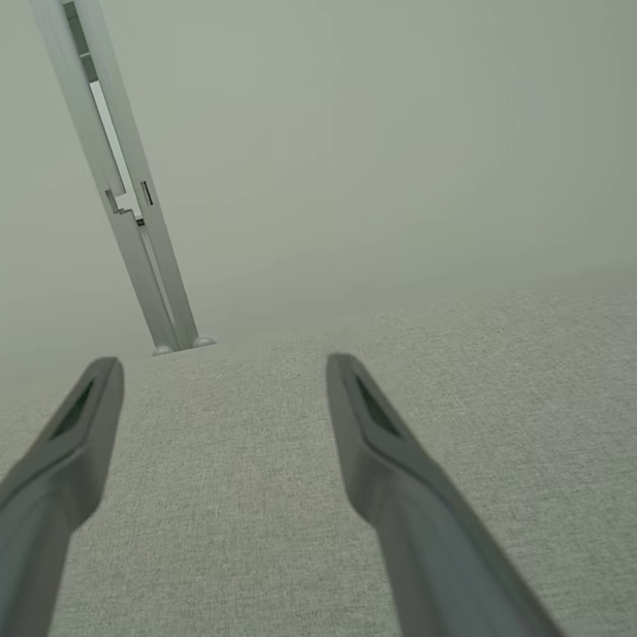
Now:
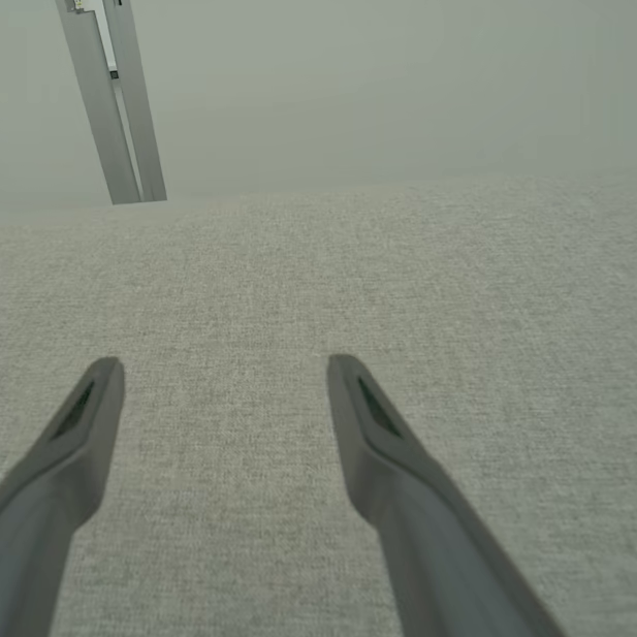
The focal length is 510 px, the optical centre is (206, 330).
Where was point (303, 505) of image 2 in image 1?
[337, 521]
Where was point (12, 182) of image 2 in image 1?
[73, 338]
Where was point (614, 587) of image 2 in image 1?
[504, 536]
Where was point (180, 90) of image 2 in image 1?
[201, 255]
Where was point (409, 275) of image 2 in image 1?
[384, 382]
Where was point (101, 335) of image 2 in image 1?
[196, 445]
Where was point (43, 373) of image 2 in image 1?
[166, 472]
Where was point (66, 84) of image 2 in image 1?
[113, 261]
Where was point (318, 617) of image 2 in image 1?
[353, 573]
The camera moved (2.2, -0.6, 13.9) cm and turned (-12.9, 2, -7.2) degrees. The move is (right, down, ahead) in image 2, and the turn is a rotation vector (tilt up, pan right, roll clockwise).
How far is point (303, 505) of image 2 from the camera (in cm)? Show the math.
In image 1: (337, 521)
Lens distortion: small
Corrected for the turn = (337, 521) rotated by (12.9, -2, 7.2) degrees = (295, 410)
Shift in y = 410 - 505 = -95 px
Pixels from centre = 410 - 330 = 80 px
Depth = (focal length × move down - pixels from centre × move ahead) / shift = (510 × (-0.6) - 80 × 13.9) / (-95) = (-306 - 1112) / (-95) = -1418 / (-95) = 14.9 cm
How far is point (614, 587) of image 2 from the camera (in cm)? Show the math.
In image 1: (504, 536)
Lens distortion: too large to triangulate
Depth by eye ≈ 12.2 cm
